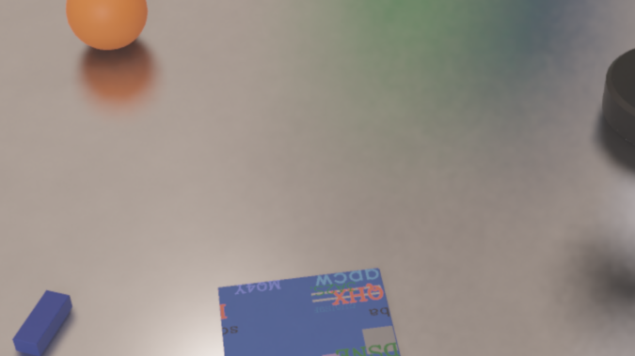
Checking pixel (570,87) against the block at (42,323), the farther from the camera turns out to be pixel (570,87).
Along the camera's viewing axis, pixel (257,319) is 32.4 inches out.
Relative to the camera, pixel (293,333) sits at a depth of 32.0 inches.
